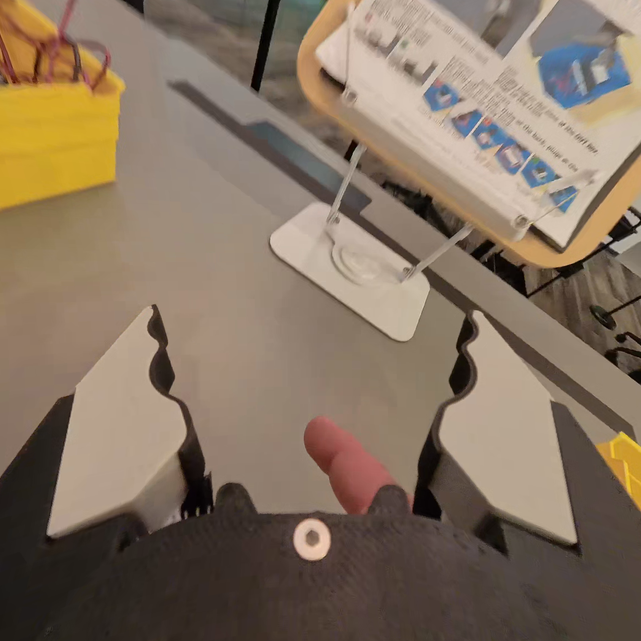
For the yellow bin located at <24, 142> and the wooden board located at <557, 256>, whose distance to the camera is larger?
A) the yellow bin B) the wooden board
B)
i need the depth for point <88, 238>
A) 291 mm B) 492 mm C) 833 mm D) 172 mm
A)
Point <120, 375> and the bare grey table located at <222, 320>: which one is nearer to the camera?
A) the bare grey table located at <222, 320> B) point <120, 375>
B)
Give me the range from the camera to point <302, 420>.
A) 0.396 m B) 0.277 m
B)
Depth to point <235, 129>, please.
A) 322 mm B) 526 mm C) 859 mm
B)
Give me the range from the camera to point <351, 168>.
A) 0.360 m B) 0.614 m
A)
